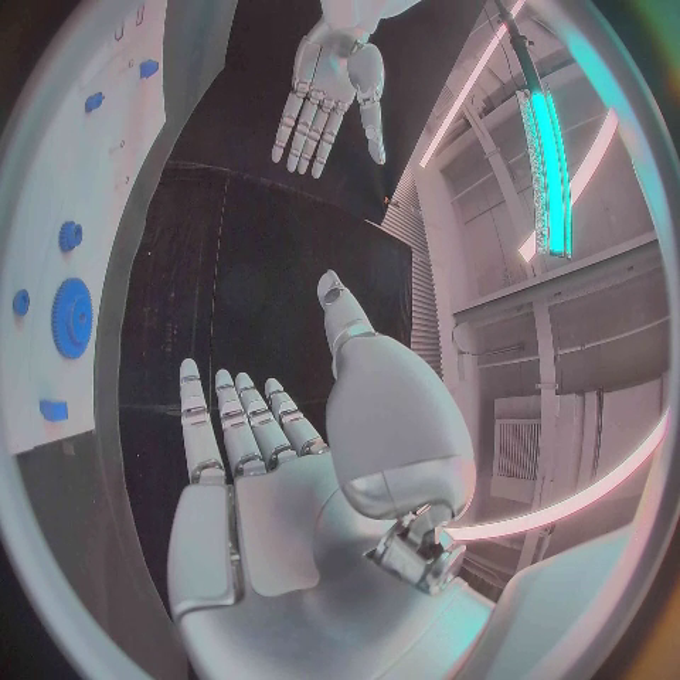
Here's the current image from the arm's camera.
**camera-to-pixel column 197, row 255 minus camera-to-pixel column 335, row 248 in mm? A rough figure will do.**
-301 mm.

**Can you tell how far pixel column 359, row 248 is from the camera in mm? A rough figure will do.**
1019 mm.

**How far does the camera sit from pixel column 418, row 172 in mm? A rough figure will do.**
1713 mm.

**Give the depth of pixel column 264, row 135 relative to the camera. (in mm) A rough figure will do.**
678 mm.

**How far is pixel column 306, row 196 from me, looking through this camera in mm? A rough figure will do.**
872 mm.

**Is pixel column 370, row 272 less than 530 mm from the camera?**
No.

